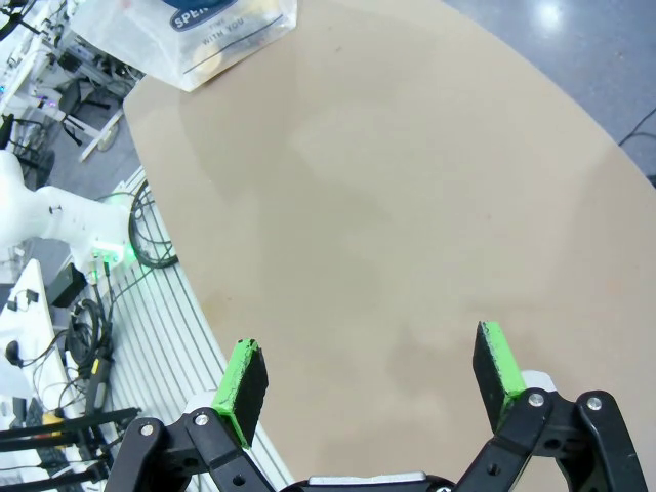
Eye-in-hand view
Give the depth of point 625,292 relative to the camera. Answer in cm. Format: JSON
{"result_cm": 24.6}
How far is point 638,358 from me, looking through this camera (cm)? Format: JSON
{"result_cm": 22.7}
